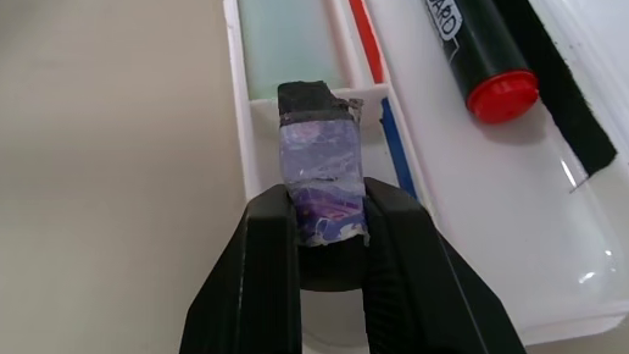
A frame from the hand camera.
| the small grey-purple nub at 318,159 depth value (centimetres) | 9 |
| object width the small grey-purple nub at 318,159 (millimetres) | 15 |
